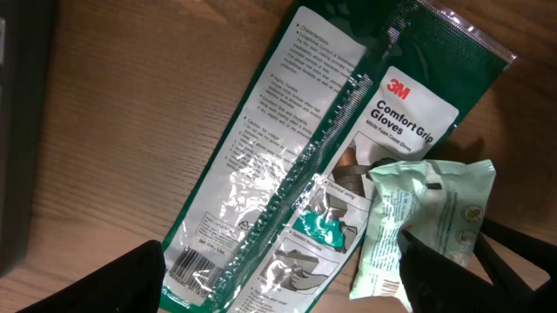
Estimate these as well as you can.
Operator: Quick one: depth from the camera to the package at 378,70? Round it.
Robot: 18 centimetres
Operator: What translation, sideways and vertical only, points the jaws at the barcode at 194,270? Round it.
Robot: left 7 centimetres and down 12 centimetres
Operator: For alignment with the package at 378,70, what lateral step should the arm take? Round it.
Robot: right 6 centimetres
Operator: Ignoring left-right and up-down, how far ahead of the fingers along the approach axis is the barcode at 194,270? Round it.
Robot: 10 centimetres
